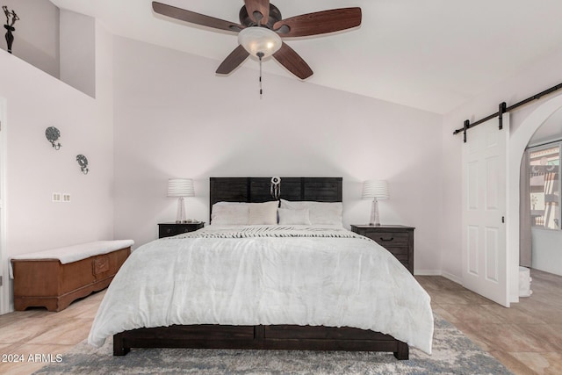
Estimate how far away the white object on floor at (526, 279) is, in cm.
347.7
